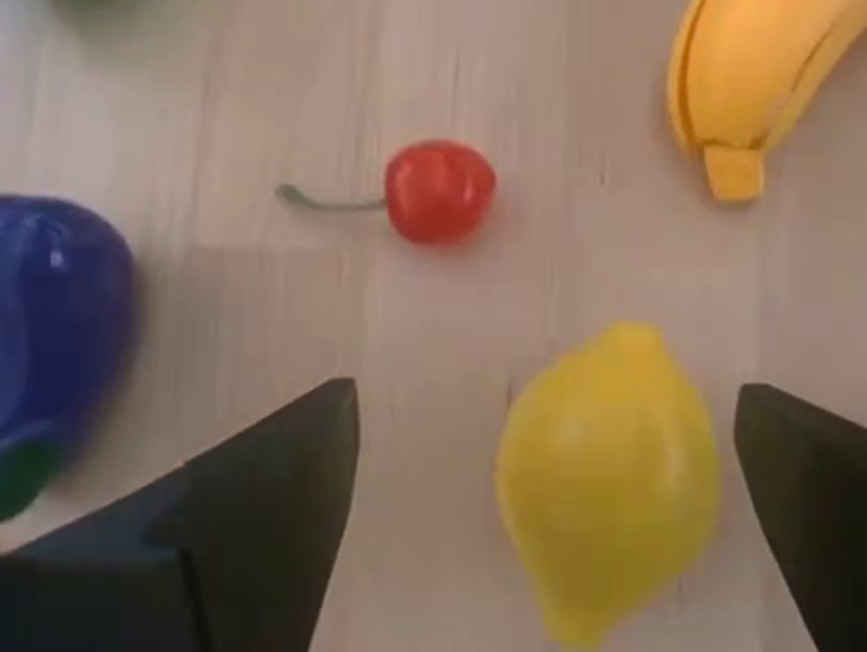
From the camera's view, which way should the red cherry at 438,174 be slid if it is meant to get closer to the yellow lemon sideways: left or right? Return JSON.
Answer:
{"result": "right"}
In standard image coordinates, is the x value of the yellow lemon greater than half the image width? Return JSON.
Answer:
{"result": "yes"}
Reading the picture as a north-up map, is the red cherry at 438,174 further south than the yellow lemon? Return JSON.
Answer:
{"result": "no"}
